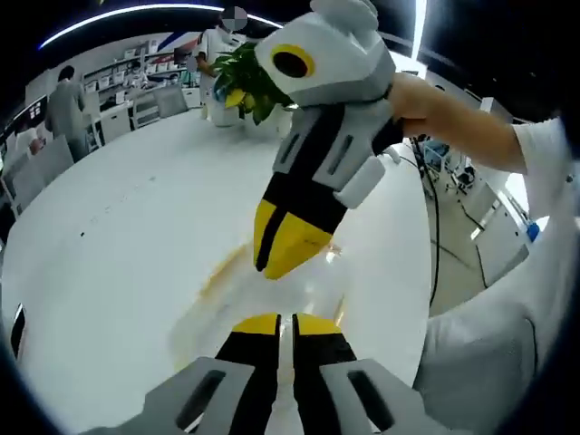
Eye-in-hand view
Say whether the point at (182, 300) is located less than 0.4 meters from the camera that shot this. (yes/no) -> yes
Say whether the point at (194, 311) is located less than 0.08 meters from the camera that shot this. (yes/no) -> no
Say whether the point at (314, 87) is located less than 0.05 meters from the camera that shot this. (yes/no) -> no
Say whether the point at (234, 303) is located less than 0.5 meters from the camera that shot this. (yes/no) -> yes
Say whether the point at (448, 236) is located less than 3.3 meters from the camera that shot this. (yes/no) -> yes
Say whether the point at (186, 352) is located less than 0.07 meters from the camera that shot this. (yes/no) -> no
